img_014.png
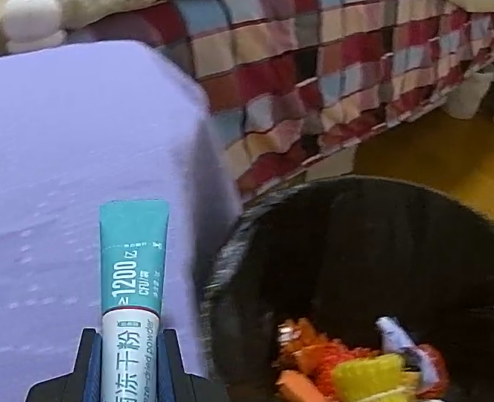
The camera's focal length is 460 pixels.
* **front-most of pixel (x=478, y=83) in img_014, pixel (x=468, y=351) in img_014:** Pixel (x=468, y=351) in img_014
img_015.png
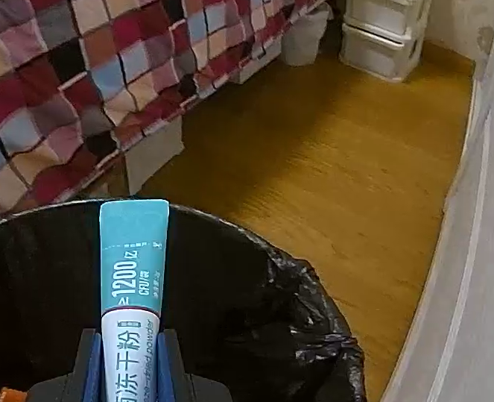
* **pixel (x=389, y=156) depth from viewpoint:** 129.0 cm
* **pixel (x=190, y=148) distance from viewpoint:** 123.7 cm
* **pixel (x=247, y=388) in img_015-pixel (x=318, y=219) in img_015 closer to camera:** Pixel (x=247, y=388) in img_015
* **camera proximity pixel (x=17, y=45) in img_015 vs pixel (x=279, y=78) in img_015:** Pixel (x=17, y=45) in img_015
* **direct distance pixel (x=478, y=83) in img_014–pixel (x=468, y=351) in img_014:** 143.7 cm
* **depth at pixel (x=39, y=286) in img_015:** 27.4 cm
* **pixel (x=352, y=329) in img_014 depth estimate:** 38.9 cm
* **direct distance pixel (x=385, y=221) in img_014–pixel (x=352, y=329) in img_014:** 9.7 cm
